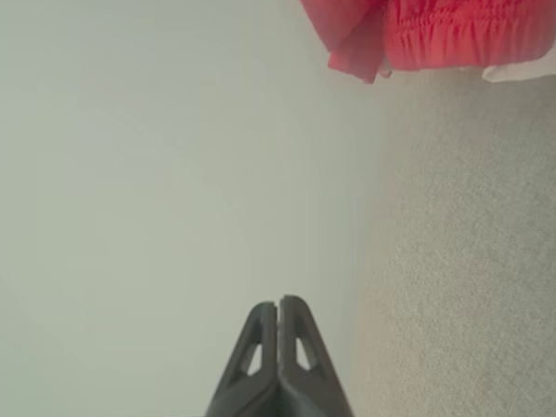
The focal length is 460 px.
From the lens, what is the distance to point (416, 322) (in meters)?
0.31

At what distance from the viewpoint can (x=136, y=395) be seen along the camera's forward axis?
90.6 centimetres

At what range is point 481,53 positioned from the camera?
0.15m

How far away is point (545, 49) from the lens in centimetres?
14.5

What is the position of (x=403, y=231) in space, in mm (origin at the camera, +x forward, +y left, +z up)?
(341, -92, -17)

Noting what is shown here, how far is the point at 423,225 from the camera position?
0.30 meters

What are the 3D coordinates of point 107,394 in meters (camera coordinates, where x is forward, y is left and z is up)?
(0.903, 0.353, -0.382)

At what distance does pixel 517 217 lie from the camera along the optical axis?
0.20 m

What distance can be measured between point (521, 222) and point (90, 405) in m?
0.95

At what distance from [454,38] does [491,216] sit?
0.322 ft

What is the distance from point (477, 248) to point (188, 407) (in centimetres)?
86.4

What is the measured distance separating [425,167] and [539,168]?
0.11 m

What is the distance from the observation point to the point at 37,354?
0.84 meters

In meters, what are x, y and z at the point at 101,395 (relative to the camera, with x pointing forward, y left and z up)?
(0.900, 0.366, -0.382)

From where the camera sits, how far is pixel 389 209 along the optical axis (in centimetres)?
37.7

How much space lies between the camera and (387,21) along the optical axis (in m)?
0.18
